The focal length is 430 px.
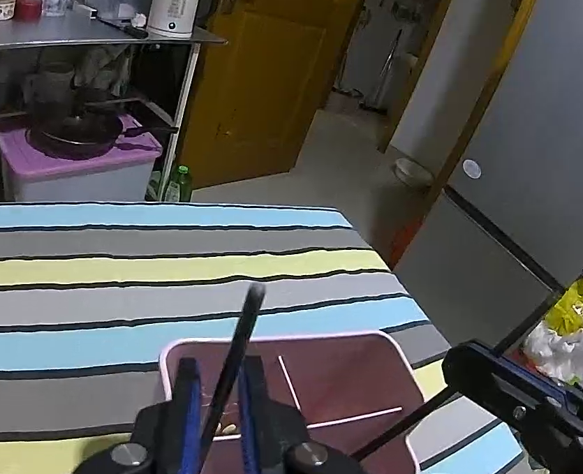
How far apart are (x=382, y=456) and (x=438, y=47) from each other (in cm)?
301.0

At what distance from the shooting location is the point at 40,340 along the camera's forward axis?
0.994 feet

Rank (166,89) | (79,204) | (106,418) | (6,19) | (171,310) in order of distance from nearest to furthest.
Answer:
(106,418) → (171,310) → (79,204) → (6,19) → (166,89)

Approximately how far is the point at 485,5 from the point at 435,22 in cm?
40.8

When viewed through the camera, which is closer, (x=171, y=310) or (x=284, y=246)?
(x=171, y=310)

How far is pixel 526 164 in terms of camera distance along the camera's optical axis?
1.04 meters

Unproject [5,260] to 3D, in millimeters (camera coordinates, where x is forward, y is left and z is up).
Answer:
(359, 282, -21)

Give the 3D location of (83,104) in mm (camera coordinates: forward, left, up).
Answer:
(1284, 686, 462)

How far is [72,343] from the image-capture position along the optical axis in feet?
1.03

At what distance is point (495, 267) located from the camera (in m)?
1.15

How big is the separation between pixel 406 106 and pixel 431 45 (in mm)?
497

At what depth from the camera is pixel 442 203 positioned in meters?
1.23

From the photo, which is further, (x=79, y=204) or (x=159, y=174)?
(x=159, y=174)

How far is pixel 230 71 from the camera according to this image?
1.56m

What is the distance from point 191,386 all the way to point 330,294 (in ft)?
1.30

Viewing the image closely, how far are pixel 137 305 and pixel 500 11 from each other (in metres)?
2.90

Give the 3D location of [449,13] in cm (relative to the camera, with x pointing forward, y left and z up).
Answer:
(254.4, -114.4, 152.3)

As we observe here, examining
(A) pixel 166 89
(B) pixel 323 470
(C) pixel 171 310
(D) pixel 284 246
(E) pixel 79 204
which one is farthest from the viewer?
(A) pixel 166 89

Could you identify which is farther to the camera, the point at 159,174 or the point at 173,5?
the point at 159,174

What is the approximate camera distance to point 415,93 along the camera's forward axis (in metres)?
2.92

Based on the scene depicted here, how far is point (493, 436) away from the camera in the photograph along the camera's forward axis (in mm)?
394

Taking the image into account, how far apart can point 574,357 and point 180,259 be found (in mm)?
1323

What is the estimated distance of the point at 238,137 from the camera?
1.86 m
